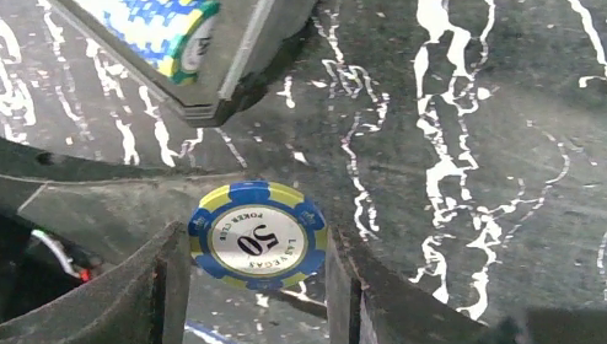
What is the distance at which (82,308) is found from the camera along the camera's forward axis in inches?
3.30

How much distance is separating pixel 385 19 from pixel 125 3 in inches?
3.96

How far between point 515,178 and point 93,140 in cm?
27.2

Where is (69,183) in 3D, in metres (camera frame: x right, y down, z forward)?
(-0.081, 0.004, 0.181)

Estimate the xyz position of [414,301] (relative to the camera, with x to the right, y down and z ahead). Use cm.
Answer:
(1.8, 2.2, 9.0)

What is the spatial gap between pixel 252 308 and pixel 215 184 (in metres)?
0.199

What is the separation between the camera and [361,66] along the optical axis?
0.231 meters

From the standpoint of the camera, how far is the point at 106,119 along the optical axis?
1.123 ft

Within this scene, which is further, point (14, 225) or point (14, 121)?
point (14, 121)

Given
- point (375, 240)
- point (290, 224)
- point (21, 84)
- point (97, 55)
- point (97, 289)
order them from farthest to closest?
point (21, 84)
point (97, 55)
point (375, 240)
point (290, 224)
point (97, 289)

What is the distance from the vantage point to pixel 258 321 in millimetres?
361

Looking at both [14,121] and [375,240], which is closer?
[375,240]

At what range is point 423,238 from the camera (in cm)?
25.6

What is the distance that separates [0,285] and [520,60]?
20.0 centimetres

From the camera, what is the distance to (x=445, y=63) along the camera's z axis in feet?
0.694

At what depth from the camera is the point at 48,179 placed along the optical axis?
18.1 cm

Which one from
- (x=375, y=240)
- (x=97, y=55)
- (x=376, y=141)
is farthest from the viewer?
(x=97, y=55)

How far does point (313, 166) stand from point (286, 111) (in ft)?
0.102

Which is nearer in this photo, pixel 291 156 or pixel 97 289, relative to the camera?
pixel 97 289

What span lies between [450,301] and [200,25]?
0.177 m

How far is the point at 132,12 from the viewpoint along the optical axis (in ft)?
0.628

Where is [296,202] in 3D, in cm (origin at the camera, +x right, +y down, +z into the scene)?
(-0.2, 0.8, 14.2)

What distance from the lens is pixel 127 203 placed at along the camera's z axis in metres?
0.185
